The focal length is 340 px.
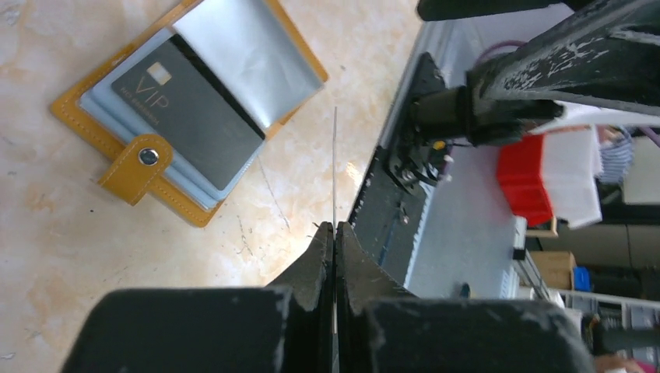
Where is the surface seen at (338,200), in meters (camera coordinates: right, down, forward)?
(0.002, 0.013, 0.326)

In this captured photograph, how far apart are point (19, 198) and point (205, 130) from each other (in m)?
0.10

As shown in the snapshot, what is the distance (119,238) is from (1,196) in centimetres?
5.3

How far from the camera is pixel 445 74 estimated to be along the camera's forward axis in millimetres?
513

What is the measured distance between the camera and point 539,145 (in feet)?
2.09

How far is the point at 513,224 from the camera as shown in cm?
74.4

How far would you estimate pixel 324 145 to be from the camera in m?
0.32

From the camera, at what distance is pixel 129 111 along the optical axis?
0.595 feet

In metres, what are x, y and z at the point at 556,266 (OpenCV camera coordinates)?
(2.232, 0.813, 3.357)

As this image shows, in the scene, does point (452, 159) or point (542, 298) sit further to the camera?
point (542, 298)

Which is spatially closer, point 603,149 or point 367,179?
point 367,179

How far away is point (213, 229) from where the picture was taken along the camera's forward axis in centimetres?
22.8

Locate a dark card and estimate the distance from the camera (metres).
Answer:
[187,109], 0.203 metres

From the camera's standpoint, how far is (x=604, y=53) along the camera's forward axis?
102mm

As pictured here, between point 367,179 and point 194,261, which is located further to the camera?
point 367,179

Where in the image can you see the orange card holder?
(134, 168)

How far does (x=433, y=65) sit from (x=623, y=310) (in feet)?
11.96

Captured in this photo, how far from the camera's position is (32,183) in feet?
0.52

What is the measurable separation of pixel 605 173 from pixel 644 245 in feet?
12.54
